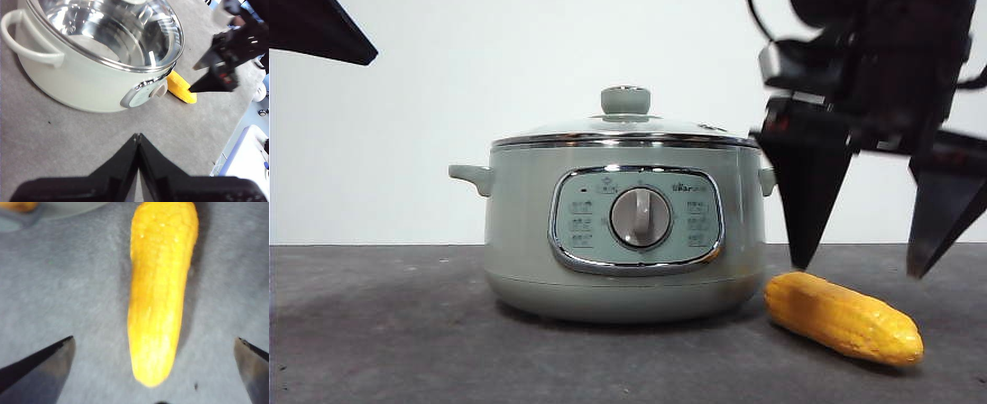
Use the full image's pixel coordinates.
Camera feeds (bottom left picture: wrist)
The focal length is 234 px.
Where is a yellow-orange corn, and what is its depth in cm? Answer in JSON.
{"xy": [159, 285], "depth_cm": 14.6}
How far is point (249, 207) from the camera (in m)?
0.169
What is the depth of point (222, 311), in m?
0.184
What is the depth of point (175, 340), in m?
0.158
